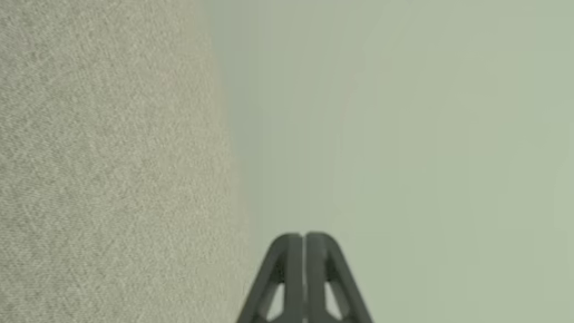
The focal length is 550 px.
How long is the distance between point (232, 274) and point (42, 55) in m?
0.217

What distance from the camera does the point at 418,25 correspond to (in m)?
0.579

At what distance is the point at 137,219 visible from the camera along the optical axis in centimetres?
23.9

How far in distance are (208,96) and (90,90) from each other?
0.421 feet

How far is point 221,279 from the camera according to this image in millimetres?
339

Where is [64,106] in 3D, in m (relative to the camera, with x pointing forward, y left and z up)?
(0.194, 0.079, 0.019)

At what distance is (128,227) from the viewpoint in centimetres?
23.1

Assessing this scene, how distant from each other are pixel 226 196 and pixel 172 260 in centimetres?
9.7

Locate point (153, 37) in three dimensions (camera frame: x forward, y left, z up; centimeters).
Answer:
(26.4, 6.3, 5.8)

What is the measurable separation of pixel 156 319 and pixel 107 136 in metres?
0.090

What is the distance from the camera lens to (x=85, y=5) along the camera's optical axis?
21.0 cm

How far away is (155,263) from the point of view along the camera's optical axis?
253 mm

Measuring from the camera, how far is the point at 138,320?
0.766 ft

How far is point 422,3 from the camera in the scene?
1.860 feet

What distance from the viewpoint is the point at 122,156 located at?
0.754 ft

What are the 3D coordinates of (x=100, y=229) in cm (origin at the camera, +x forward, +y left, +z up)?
(21.2, 7.3, -2.7)
